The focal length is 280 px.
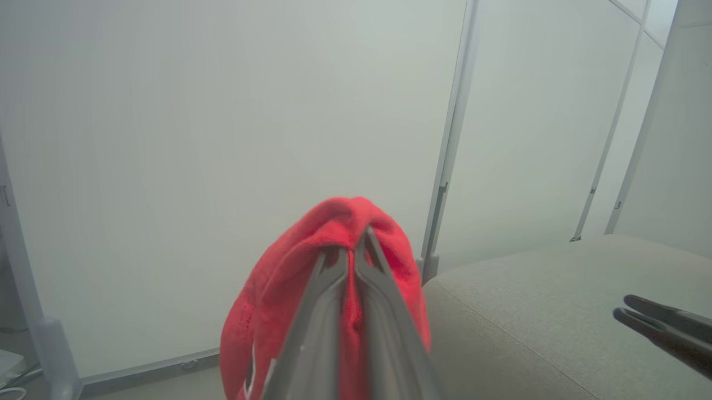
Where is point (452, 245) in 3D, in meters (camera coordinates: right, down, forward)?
(0.369, 0.173, 1.032)

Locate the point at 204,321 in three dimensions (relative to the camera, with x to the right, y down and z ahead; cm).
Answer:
(-36.5, 29.5, 64.4)

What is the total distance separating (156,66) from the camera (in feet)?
1.581

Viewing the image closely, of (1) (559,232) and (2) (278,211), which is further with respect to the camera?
(1) (559,232)

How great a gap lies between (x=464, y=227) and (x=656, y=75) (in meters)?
1.396

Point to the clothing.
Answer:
[277,301]

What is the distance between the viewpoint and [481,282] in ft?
1.923

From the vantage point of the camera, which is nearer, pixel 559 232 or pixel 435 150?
pixel 435 150

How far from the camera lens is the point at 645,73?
1281 millimetres

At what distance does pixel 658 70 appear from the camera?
1332 millimetres

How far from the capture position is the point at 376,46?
0.669m

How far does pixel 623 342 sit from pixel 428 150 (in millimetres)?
615

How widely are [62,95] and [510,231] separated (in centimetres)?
142.9

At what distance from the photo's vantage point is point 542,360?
40.4 cm

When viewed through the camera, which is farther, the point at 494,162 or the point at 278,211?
the point at 494,162

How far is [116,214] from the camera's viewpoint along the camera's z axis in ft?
1.662

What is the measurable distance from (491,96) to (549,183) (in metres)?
0.622

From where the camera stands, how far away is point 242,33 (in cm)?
53.2
